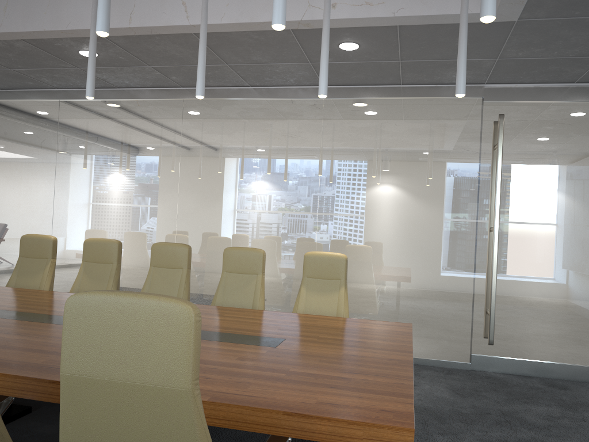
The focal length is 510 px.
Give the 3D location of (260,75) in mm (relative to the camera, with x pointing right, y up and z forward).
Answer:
(-426, 1817, 6357)

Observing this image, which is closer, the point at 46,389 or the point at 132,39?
the point at 46,389

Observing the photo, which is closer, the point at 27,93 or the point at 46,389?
the point at 46,389

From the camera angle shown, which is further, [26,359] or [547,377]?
[547,377]

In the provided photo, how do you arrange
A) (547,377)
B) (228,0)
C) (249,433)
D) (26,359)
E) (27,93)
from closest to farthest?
(26,359)
(249,433)
(228,0)
(547,377)
(27,93)

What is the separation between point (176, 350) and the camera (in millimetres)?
1469

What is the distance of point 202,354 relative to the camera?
9.30 feet

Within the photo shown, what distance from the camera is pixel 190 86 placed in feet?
23.2

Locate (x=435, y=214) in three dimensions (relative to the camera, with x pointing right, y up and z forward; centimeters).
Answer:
(176, 8, 638)

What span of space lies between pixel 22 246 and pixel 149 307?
4875mm

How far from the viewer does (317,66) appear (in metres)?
5.90

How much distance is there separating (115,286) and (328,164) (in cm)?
304

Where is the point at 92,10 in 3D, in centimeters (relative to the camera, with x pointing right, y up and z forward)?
(-170, 178, 431)

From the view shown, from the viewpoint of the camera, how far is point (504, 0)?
13.1 feet

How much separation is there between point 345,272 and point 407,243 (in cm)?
181

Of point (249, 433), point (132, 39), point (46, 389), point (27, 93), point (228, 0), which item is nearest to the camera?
point (46, 389)

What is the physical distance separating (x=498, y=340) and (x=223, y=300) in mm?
3472

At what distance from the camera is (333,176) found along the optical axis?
21.9 feet

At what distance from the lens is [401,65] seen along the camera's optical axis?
18.7 feet

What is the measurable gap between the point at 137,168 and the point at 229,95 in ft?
5.57

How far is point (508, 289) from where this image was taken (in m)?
6.20

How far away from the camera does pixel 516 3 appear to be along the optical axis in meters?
4.04

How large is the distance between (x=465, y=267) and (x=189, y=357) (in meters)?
5.39
